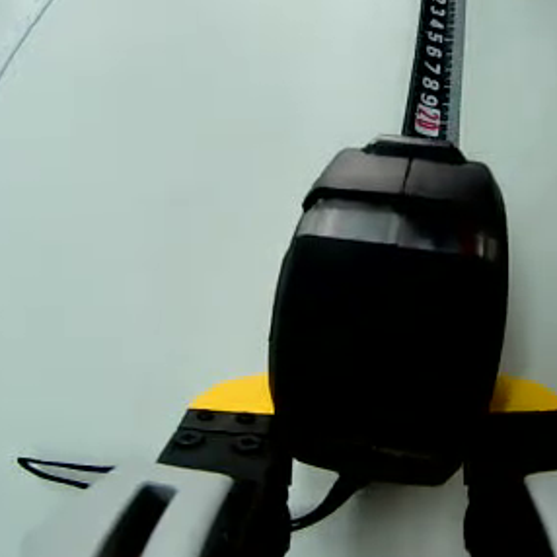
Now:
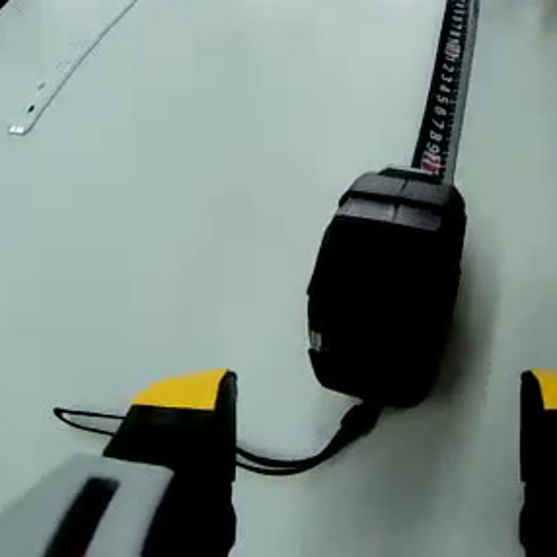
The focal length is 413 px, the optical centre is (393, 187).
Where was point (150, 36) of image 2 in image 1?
[90, 5]
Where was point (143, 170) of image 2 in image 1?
[83, 162]
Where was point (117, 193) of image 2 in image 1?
[58, 195]
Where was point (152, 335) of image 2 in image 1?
[112, 368]
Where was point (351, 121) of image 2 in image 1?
[321, 73]
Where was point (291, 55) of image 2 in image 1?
[244, 2]
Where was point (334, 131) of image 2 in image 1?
[300, 87]
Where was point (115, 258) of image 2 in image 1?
[62, 274]
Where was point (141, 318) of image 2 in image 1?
[96, 347]
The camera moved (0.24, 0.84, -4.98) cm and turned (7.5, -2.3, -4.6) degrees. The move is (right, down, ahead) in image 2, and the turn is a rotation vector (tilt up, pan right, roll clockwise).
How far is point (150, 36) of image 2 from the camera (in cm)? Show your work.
In image 1: (90, 5)
Lens distortion: too large to triangulate
Depth ≈ 33.7 cm
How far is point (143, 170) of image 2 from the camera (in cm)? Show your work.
In image 1: (83, 162)
Lens distortion: too large to triangulate
Depth ≈ 24.2 cm
